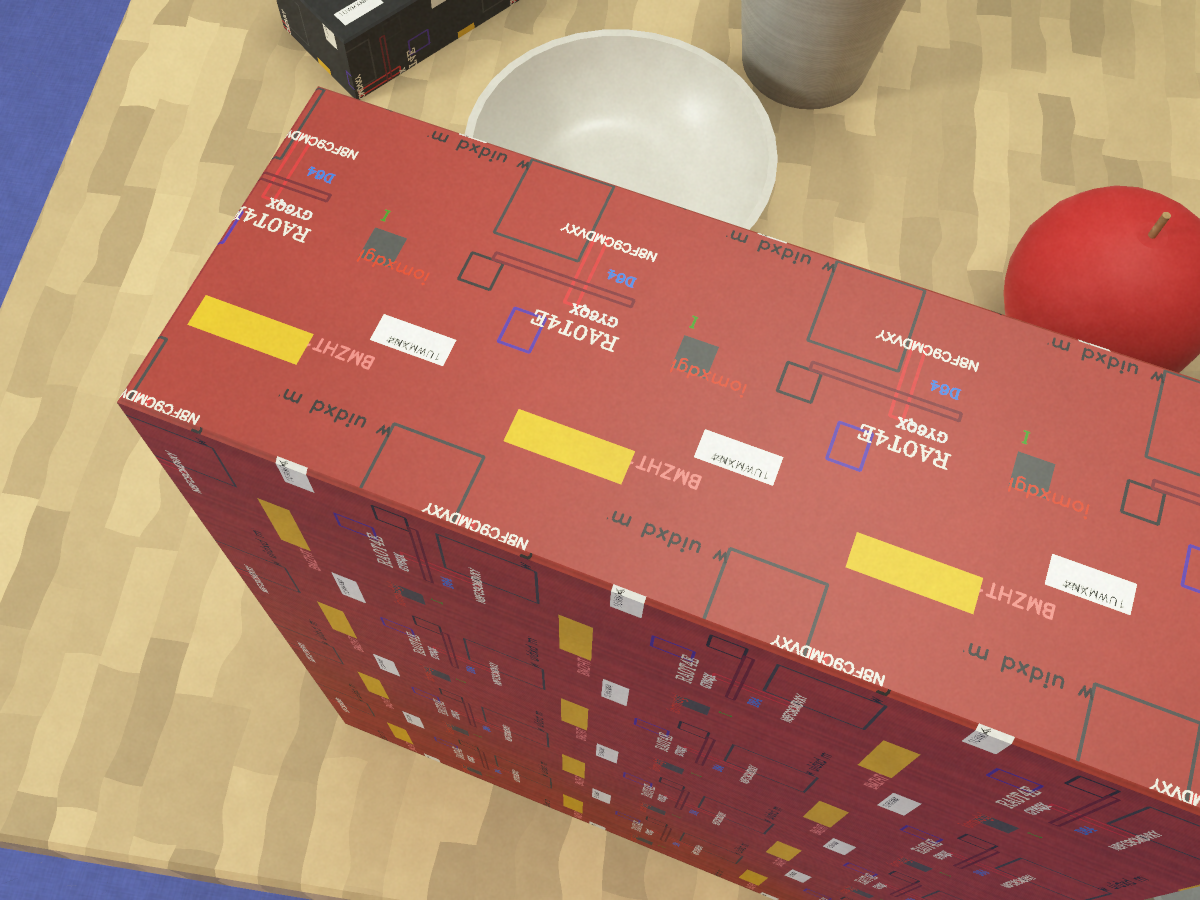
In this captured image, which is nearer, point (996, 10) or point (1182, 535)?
point (1182, 535)

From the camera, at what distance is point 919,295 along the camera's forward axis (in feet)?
0.633

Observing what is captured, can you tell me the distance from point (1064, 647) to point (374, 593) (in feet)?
0.382

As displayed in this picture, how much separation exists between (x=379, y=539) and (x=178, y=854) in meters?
0.208

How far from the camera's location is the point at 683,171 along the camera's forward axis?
45.5cm

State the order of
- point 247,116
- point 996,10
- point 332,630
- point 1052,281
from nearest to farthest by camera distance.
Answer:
point 332,630 < point 1052,281 < point 247,116 < point 996,10

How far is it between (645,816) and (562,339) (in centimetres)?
16.7

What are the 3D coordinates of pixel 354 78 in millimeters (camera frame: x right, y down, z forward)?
(-91, -137, 459)

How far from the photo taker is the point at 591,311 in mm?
190

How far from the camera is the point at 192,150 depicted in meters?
0.459

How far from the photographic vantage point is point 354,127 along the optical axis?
20.4 cm

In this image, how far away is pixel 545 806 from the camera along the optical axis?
0.361 metres

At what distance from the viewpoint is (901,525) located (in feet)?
0.579

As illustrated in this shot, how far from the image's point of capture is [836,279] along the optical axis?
0.194 m

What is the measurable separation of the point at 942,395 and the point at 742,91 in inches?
11.13

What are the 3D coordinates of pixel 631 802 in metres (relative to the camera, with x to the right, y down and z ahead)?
(0.008, 0.086, 0.304)

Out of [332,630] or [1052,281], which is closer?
[332,630]

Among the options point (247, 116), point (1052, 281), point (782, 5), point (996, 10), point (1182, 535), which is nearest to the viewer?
point (1182, 535)

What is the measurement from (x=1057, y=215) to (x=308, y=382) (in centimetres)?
28.8

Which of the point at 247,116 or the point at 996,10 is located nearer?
the point at 247,116

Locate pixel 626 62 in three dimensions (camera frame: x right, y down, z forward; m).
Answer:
(0.010, -0.142, 0.457)

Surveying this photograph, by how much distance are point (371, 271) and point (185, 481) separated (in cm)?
4.9

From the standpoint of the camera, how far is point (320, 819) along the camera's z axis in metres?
0.358
